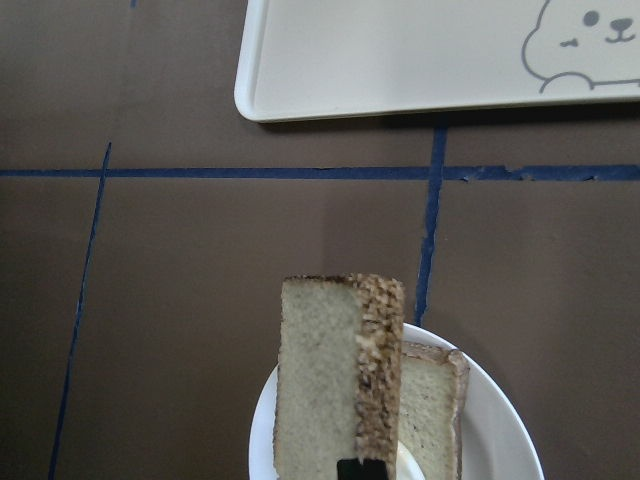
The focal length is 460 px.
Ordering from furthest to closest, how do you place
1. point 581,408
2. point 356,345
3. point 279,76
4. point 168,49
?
1. point 168,49
2. point 279,76
3. point 581,408
4. point 356,345

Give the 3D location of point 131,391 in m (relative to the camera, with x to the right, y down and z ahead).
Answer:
(-0.189, 0.153, 0.461)

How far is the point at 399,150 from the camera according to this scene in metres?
0.35

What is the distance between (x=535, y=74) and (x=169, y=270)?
1.180ft

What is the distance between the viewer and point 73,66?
615 mm

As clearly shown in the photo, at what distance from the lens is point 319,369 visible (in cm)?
12.9

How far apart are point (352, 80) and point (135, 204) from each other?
0.899 feet

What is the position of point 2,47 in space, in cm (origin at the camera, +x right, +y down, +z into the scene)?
(-51.2, -30.7, 73.7)

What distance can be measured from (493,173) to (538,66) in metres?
0.08

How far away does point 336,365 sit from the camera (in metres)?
0.12

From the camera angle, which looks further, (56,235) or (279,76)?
(56,235)

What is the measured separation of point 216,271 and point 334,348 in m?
0.32

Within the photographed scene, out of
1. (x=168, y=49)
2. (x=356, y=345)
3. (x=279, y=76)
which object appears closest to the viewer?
(x=356, y=345)

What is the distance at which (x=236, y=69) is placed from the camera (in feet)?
1.50

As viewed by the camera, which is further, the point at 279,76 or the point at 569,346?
the point at 279,76

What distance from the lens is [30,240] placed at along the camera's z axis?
59.9 centimetres

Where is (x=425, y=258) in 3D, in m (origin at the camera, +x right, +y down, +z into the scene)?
(0.074, 0.014, 0.330)

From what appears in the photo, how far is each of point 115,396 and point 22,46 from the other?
56.5cm

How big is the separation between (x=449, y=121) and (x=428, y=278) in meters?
0.12

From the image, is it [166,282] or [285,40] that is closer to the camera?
[285,40]

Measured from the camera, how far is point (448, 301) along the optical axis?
31.7 centimetres

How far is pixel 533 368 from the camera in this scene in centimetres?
28.5

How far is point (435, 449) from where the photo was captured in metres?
0.27
